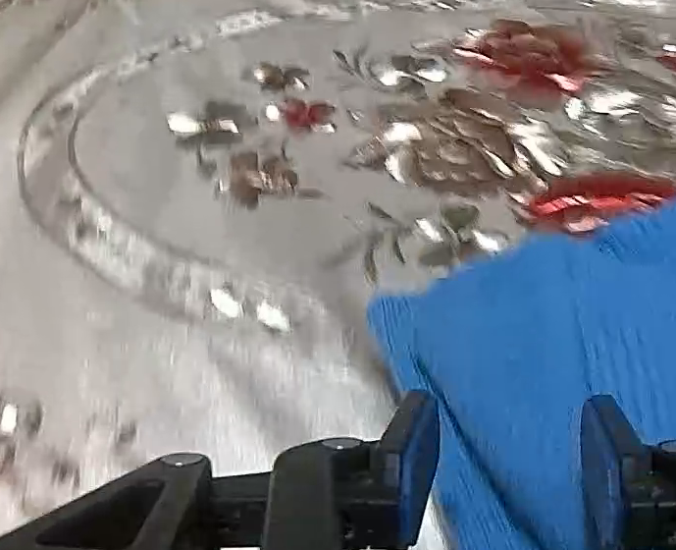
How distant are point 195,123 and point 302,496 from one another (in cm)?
33.0

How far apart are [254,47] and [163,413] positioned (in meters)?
0.292

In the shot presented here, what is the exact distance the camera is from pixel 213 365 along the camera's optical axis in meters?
0.264

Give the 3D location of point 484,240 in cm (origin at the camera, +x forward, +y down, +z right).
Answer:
(32.4, -1.6, 6.5)

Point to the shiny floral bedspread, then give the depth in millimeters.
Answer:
(212, 168), 359 millimeters

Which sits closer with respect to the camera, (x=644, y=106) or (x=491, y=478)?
(x=491, y=478)

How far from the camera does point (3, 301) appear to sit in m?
0.295

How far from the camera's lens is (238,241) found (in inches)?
12.50

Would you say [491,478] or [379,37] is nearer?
[491,478]

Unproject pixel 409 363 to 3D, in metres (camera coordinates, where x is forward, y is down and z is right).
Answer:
(0.240, 0.029, 0.023)

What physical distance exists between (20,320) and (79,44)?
0.251m

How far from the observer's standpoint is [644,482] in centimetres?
9.6

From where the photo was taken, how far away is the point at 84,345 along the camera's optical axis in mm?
274

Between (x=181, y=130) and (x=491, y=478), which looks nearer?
(x=491, y=478)

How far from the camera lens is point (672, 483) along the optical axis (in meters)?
0.094

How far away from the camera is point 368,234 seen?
1.063 feet

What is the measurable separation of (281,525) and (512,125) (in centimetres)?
34.9

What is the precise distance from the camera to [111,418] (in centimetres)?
24.7
